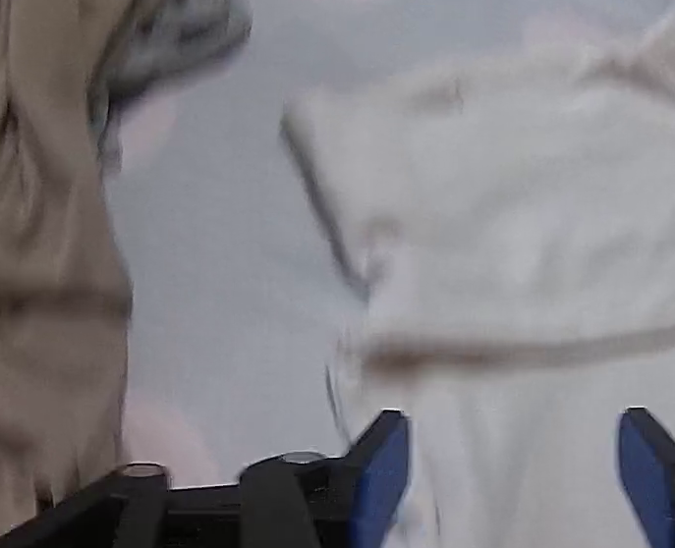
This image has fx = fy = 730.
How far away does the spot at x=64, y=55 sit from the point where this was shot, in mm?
That's 276 millimeters.

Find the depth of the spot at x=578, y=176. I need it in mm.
Maybe 345 millimeters.

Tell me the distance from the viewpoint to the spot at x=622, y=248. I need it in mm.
Estimated at 320 millimeters.

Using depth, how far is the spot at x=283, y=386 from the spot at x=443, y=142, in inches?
About 5.7 inches.

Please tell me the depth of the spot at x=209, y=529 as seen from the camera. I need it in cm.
9.5 centimeters or so.

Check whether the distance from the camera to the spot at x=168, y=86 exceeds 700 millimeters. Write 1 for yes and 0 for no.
0

